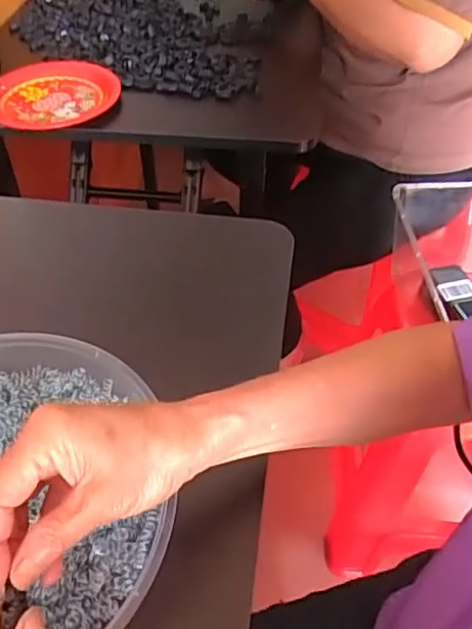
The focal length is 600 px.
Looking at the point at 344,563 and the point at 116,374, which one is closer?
the point at 116,374

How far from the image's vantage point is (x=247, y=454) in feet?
1.098

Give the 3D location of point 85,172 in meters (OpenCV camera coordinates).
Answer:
(-0.225, -0.213, 0.874)

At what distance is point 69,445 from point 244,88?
0.625m

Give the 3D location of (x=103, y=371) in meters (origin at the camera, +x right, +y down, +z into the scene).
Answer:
(-0.094, 0.041, 0.420)

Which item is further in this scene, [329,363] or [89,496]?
[329,363]

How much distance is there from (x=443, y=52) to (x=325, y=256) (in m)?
0.339

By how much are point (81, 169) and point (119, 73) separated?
0.509 ft

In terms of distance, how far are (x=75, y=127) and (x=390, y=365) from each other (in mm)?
507

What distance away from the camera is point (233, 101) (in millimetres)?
774

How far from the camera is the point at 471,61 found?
33.61 inches

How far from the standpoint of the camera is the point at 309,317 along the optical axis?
4.206ft

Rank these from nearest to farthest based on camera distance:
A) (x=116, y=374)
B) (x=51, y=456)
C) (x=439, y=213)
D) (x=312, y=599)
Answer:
(x=51, y=456), (x=116, y=374), (x=312, y=599), (x=439, y=213)

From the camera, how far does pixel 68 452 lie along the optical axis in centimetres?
27.8

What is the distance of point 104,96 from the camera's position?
76.1 centimetres

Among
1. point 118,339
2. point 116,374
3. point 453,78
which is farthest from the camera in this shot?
point 453,78

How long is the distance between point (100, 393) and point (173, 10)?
0.714 m

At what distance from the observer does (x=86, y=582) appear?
334mm

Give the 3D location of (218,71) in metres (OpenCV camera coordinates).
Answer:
(-0.023, -0.323, 0.783)

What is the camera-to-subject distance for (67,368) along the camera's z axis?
0.430 metres

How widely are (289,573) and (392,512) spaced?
0.897 feet

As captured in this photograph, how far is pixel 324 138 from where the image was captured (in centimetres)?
94.3

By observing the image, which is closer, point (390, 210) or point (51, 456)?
point (51, 456)
